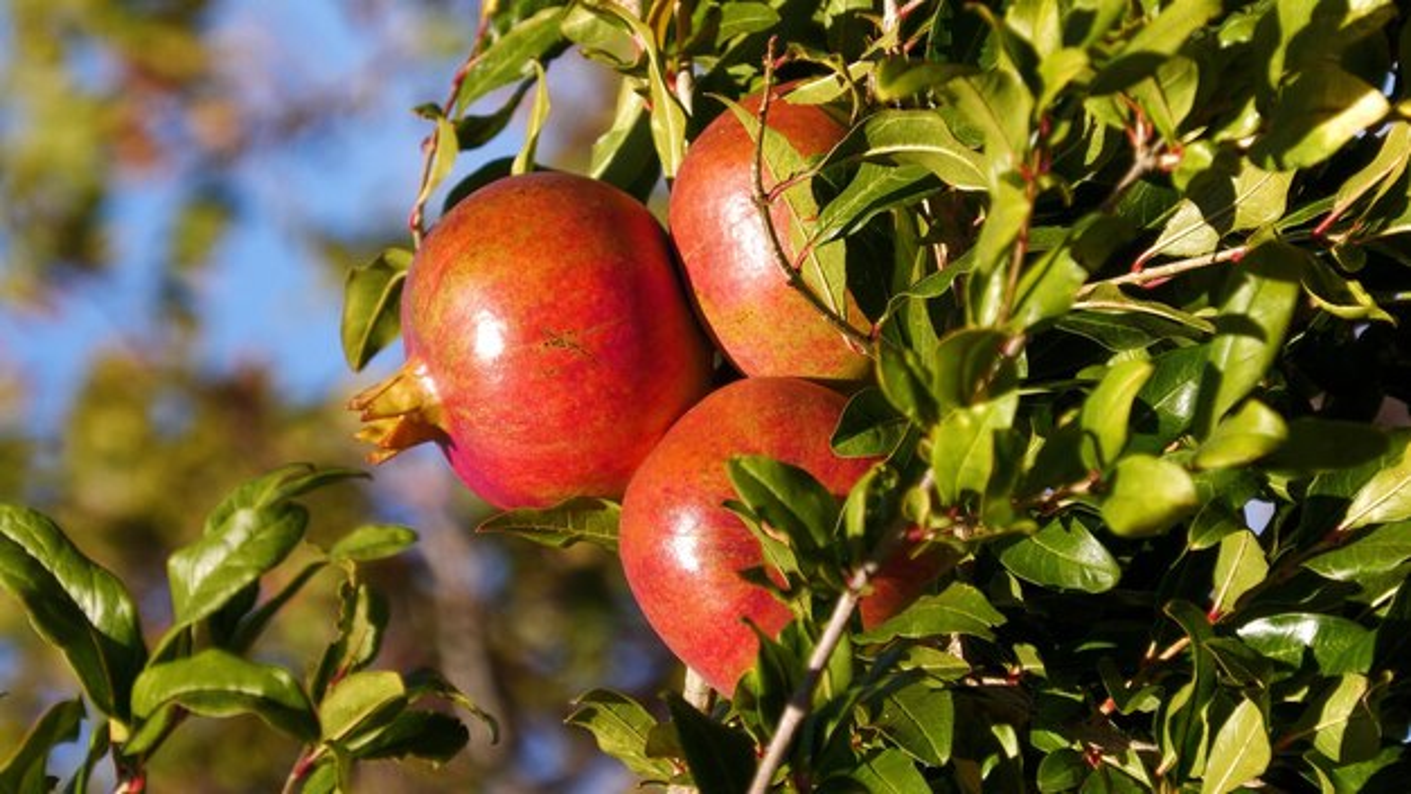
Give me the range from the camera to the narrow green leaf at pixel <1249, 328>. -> Approx. 50.3 cm.
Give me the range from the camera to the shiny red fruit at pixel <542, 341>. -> Approx. 63.7 cm.
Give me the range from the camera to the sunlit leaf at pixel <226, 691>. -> Approx. 52.8 cm.
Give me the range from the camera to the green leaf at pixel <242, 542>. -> Approx. 54.8 cm.
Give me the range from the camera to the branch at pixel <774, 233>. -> Approx. 59.8 cm.
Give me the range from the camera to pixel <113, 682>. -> Approx. 54.8 cm.
